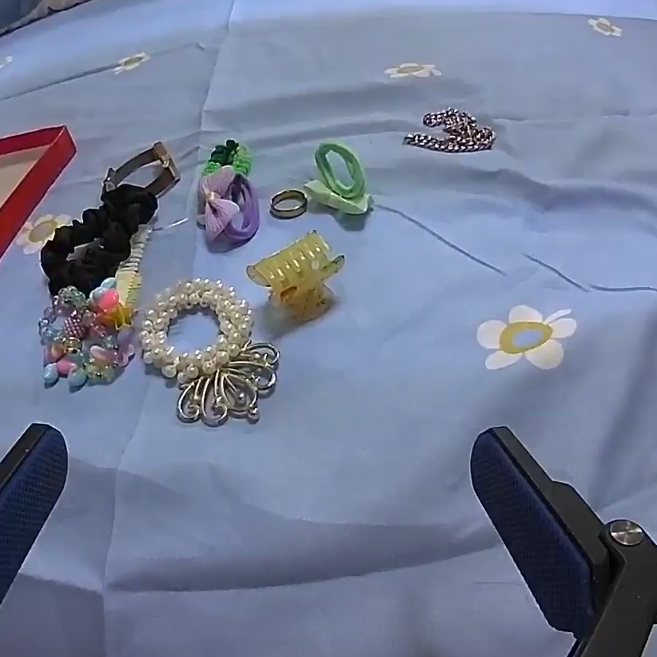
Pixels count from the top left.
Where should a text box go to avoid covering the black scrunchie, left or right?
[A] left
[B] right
B
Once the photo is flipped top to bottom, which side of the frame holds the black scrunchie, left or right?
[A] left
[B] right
A
